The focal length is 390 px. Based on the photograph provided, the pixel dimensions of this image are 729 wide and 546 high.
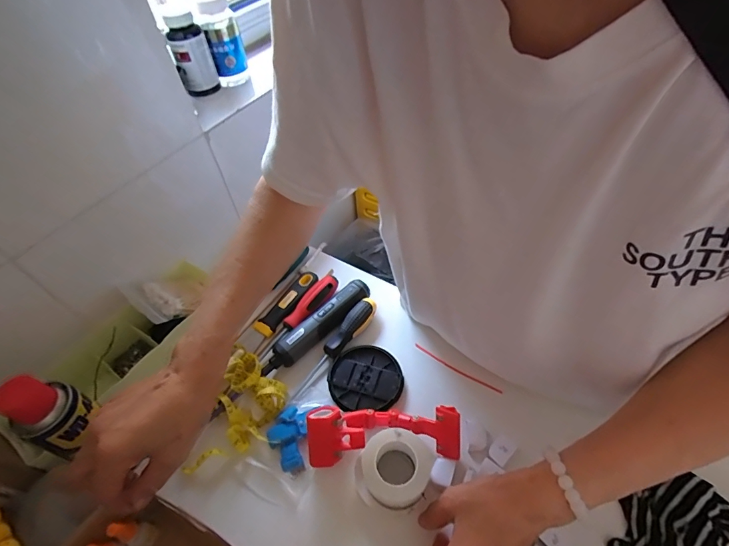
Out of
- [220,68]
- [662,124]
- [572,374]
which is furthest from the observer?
[220,68]

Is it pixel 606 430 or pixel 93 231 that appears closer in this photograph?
pixel 606 430

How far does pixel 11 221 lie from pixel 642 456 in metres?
0.567

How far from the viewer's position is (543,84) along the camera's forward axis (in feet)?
0.566

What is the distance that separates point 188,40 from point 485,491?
0.621 meters

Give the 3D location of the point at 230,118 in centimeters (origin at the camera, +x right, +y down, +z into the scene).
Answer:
(-18.4, -21.3, 53.8)

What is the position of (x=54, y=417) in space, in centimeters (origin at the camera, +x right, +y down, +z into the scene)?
(-26.9, 12.5, 33.9)

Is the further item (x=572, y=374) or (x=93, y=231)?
(x=93, y=231)

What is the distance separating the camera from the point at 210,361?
321 millimetres

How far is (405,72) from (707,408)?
29.1 centimetres

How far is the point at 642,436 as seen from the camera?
0.277 metres

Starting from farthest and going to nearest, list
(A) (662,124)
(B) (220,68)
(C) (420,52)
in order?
(B) (220,68)
(C) (420,52)
(A) (662,124)

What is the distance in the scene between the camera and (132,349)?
0.526m

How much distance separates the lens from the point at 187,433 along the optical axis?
1.017 ft

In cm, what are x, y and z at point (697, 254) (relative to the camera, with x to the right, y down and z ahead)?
(16.7, -1.0, 19.6)

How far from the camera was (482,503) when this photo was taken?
0.323 meters

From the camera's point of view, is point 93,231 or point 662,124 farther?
point 93,231

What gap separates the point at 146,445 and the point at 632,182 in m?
0.351

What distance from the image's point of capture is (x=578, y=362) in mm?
321

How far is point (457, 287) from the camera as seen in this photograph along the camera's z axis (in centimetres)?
33.8

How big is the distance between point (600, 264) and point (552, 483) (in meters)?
0.181

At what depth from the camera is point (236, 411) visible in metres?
0.451

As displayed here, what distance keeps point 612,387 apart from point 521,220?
0.197 m
